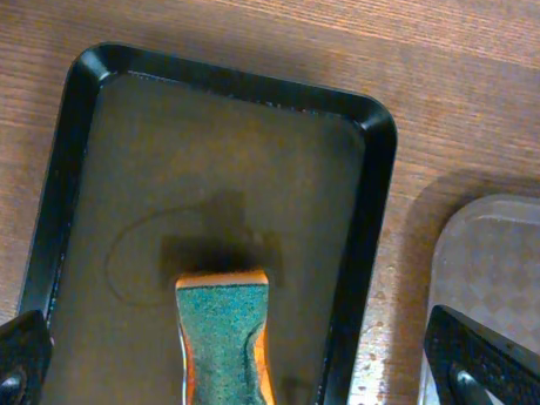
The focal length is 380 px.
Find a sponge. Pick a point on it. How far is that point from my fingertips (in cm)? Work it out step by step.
Where the fingertips would meet: pixel (236, 329), depth ≈ 9.5 cm
Sponge: pixel (221, 323), depth ≈ 19.8 cm
Forward = object depth − fingertip depth = 19.8 − 9.5 = 10.3 cm
Right of the fingertips ≈ -0.9 cm
Down from the fingertips ≈ 3.3 cm
Straight-line distance = √(forward² + right² + down²) = √(10.3² + (-0.9)² + 3.3²) = 10.9 cm
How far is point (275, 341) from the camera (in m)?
0.25
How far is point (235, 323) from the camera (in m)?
0.20
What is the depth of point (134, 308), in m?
0.24
